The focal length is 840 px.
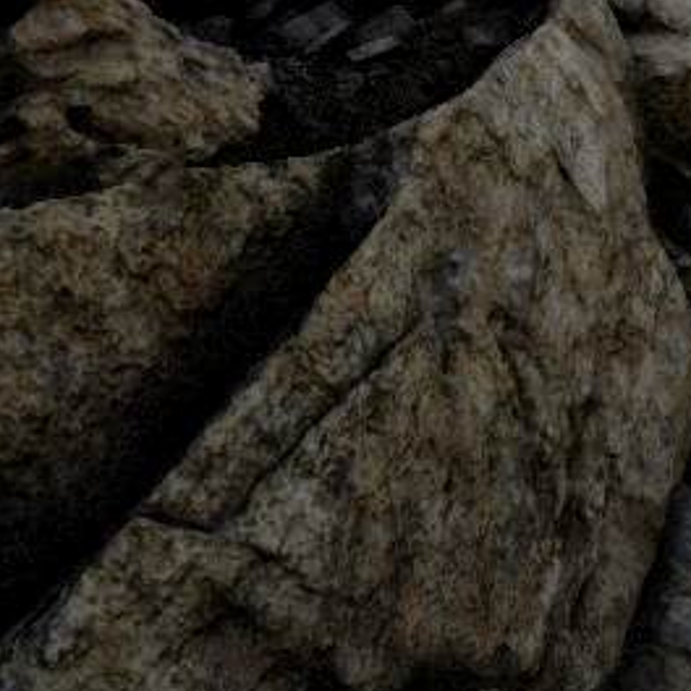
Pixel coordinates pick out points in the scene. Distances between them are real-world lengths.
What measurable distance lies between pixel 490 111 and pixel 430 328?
8.65ft

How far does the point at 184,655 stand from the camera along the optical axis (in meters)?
5.82

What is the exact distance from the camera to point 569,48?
10.4m

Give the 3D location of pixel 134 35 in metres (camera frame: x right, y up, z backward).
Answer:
(-1.55, 2.39, -7.29)

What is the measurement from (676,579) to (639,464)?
5.74 feet

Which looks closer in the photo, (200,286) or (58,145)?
(58,145)

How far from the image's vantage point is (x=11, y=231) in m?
6.25

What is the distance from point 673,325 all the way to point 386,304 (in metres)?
5.34

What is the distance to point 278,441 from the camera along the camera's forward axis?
6.70m

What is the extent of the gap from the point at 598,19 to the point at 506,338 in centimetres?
664

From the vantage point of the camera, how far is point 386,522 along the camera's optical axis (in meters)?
7.08

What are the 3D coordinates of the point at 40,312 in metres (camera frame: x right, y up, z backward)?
(-2.00, 0.19, -6.33)

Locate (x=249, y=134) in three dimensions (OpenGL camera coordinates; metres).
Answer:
(-0.75, 1.81, -7.88)

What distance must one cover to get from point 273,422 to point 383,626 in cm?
193

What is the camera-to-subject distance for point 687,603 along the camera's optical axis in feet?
32.5

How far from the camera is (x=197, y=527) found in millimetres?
6110

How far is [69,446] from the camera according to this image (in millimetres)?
6353

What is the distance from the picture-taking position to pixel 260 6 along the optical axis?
1173 centimetres

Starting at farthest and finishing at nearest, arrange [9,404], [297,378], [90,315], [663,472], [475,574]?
[663,472]
[475,574]
[297,378]
[90,315]
[9,404]

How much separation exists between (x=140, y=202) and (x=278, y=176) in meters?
1.50

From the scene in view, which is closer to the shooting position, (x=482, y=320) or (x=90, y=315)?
(x=90, y=315)

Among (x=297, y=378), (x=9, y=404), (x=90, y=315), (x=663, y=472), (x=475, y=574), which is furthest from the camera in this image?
(x=663, y=472)

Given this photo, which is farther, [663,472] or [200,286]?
[663,472]
